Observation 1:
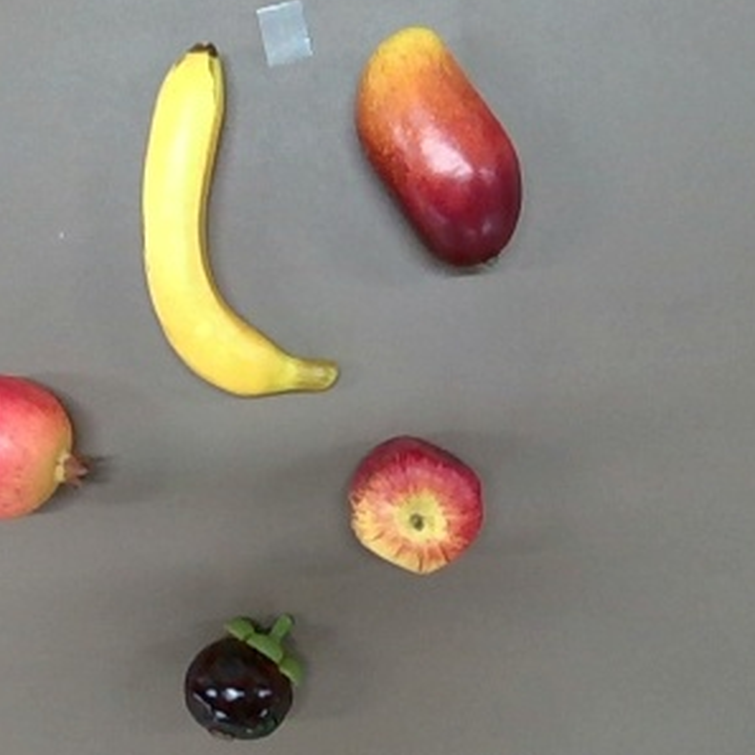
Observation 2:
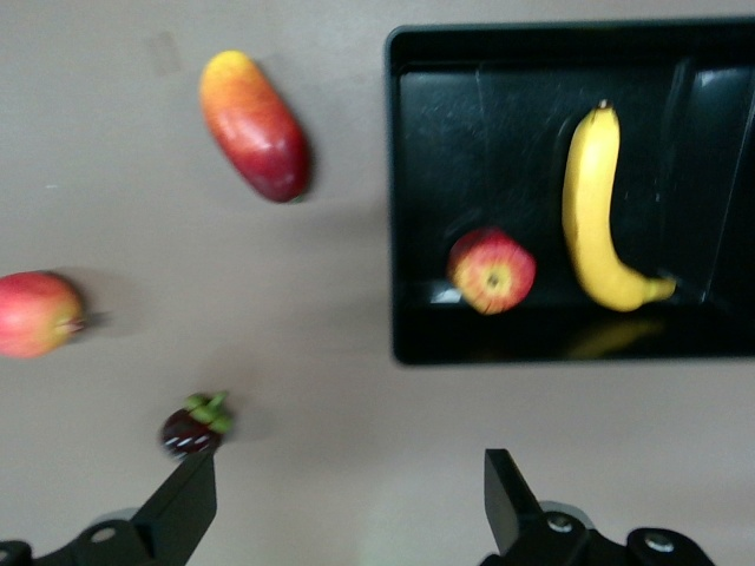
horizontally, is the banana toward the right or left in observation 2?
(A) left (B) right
(B) right
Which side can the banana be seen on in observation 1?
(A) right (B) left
(B) left
